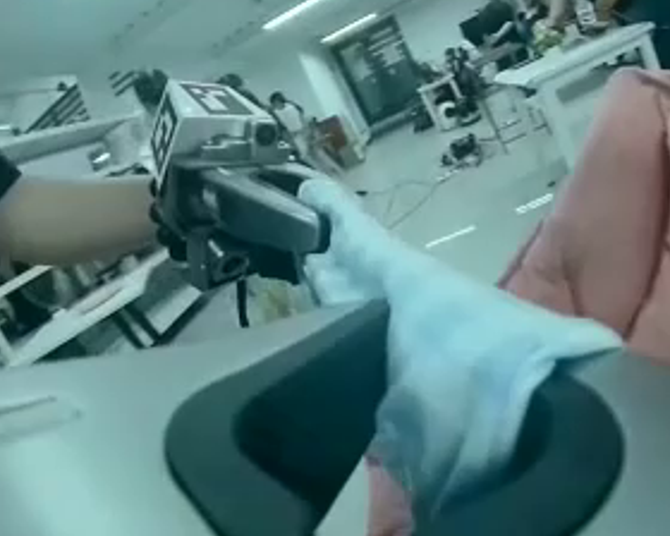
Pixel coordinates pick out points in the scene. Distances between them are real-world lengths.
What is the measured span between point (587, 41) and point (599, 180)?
1266 millimetres

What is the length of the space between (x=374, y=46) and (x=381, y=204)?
82.42 inches

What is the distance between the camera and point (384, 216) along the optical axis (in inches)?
119.80

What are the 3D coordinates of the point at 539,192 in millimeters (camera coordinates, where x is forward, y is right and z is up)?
(1910, 1205, 383)

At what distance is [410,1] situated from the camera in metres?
3.50

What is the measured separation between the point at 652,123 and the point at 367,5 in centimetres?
454.0

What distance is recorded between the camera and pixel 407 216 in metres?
2.79

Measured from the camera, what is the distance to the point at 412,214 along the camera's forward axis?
2762 mm

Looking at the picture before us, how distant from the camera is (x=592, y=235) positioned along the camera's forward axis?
16.03 inches

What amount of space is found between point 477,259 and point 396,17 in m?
3.55

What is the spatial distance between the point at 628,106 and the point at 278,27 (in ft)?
16.22

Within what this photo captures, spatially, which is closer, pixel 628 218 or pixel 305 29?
pixel 628 218

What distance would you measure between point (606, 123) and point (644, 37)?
116.6 centimetres

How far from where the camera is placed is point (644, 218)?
1.158ft

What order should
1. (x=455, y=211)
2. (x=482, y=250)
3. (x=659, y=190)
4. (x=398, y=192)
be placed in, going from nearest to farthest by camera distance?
1. (x=659, y=190)
2. (x=482, y=250)
3. (x=455, y=211)
4. (x=398, y=192)

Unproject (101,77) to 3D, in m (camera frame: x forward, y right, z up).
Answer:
(3.336, -2.635, 1.794)

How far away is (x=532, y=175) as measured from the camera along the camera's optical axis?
213.2 centimetres

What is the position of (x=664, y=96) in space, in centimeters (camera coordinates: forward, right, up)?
(29.6, 40.4, 17.7)

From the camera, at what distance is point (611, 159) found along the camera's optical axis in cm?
36.9

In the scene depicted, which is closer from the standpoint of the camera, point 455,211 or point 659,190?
point 659,190

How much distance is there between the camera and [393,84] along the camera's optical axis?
12.980 feet

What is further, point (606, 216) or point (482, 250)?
point (482, 250)

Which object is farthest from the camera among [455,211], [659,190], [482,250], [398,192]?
[398,192]
